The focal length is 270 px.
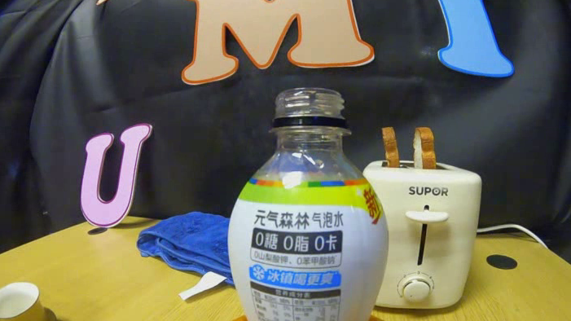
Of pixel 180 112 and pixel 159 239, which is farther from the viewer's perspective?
pixel 180 112

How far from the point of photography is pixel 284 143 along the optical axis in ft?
0.310

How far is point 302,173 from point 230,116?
47.9cm

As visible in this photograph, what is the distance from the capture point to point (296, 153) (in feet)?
0.297

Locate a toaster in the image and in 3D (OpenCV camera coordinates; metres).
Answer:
(425, 247), at (0.137, 0.092, 0.215)

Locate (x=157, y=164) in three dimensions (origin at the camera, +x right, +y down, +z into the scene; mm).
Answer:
(-326, 1, 614)

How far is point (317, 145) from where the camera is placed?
91 mm

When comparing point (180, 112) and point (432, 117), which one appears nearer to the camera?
point (432, 117)

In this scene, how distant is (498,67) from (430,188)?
15.09 inches

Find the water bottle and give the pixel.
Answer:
(309, 263)

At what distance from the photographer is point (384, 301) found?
225 millimetres

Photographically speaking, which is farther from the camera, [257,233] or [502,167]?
[502,167]

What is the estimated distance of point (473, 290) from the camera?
226mm

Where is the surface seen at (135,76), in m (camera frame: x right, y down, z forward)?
(-0.396, -0.270, 0.582)

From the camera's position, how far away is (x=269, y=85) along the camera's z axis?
49.5cm

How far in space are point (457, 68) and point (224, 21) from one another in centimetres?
48.0

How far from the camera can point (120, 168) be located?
639 millimetres

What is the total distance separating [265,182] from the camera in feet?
0.279

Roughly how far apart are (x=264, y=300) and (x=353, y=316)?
0.032m
